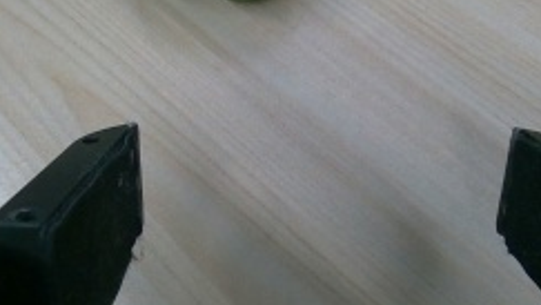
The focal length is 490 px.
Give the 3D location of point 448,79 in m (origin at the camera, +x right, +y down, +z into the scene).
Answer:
(0.051, -0.021, 0.136)

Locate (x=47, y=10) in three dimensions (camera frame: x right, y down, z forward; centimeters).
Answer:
(-6.7, -4.3, 14.3)

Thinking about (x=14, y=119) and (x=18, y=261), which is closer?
(x=18, y=261)

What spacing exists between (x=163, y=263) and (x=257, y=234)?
24 mm

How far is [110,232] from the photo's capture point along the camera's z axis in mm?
80

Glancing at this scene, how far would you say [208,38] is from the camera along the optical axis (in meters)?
0.14

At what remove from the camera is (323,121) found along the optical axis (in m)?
0.13

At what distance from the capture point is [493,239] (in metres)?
0.12

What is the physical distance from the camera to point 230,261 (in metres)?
0.12

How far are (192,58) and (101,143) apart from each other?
0.06 meters

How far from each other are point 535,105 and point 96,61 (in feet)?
0.41

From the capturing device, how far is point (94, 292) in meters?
0.08

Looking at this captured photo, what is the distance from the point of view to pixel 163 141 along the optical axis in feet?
0.43

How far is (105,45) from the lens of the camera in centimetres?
14.0

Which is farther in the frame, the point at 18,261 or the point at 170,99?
the point at 170,99

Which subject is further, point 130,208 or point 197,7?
point 197,7

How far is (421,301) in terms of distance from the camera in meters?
0.12

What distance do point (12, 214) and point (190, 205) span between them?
2.59 inches

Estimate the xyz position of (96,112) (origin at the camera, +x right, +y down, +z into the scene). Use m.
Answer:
(-0.048, -0.011, 0.135)

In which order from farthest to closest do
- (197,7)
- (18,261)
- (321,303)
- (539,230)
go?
(197,7) > (321,303) > (539,230) > (18,261)

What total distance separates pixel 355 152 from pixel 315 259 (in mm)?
30

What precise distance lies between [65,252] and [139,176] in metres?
0.03

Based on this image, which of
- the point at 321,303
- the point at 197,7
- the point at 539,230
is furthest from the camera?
the point at 197,7
